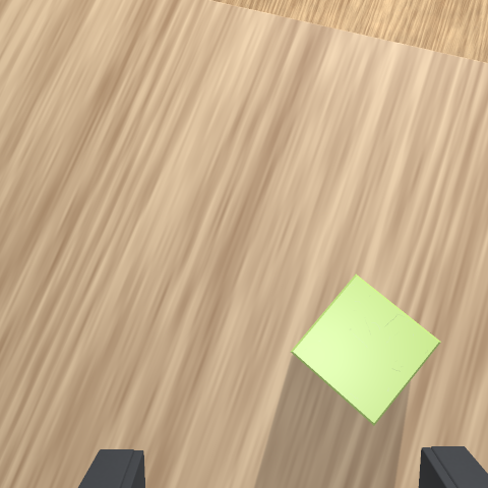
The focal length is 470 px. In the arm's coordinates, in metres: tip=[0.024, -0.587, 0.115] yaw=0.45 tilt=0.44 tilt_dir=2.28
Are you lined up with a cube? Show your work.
Cube: at (365, 349)
Spot straight below the gripper: (290, 421)
Error right in the picture ≈ 0.030 m
Error up in the picture ≈ 0.031 m
Picture right, in the arm's axes = (cos(yaw), sin(yaw)) = (cos(0.45), sin(0.45)) = (0.900, 0.435)
Picture up, in the arm's axes = (-sin(yaw), cos(yaw)) = (-0.435, 0.900)
Move = error right × picture right + error up × picture up = 0.030 × (0.900, 0.435) + 0.031 × (-0.435, 0.900) = (0.014, 0.041) m
New position = tip + move = (0.024, -0.587) + (0.014, 0.041) = (0.038, -0.546) m
Distance to move = √(0.014² + 0.041²) = 0.043 m
Lined up (within 0.02 m)? 0.043 ≥ 0.02, so no
